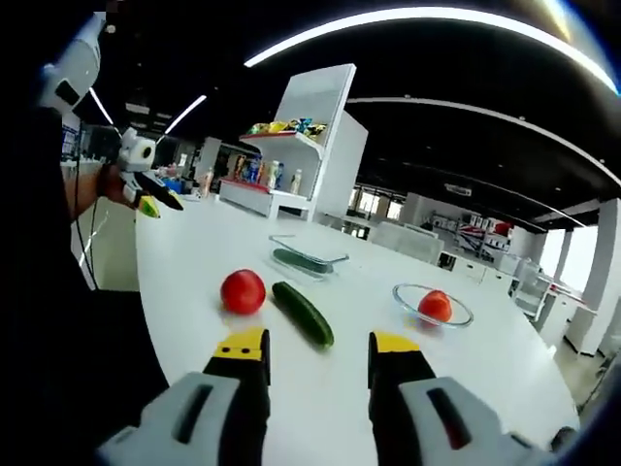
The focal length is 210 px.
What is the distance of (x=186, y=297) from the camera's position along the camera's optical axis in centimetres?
25.9

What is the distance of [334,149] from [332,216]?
3.680 ft

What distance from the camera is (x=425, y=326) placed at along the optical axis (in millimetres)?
360

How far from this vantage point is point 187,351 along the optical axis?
164 millimetres

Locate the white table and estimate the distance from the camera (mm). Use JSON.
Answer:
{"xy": [194, 252], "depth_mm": 427}

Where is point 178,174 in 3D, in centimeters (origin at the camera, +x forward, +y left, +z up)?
(120.9, 108.7, 44.7)

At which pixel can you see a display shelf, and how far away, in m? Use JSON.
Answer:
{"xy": [301, 146], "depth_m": 1.296}

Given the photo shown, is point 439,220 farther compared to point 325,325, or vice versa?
point 439,220

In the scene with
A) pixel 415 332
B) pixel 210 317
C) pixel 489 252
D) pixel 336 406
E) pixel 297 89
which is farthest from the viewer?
pixel 489 252

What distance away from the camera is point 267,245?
2.168 ft

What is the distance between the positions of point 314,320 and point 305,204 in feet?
3.887

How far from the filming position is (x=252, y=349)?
0.261 feet

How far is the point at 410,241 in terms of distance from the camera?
122.9cm

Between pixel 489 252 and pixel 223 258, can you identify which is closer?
pixel 223 258

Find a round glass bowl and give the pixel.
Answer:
(408, 294)

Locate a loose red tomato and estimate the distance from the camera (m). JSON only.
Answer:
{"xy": [243, 291], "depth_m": 0.268}

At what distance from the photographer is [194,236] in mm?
530

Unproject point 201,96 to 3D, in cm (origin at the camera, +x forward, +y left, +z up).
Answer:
(330.7, 280.6, 317.5)

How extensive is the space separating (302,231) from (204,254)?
644 mm

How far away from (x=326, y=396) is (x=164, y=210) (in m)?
0.900

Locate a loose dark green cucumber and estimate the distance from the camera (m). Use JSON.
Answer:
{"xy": [303, 313], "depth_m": 0.290}

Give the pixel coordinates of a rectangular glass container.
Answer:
(335, 258)

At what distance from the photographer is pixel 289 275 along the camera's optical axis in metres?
0.476
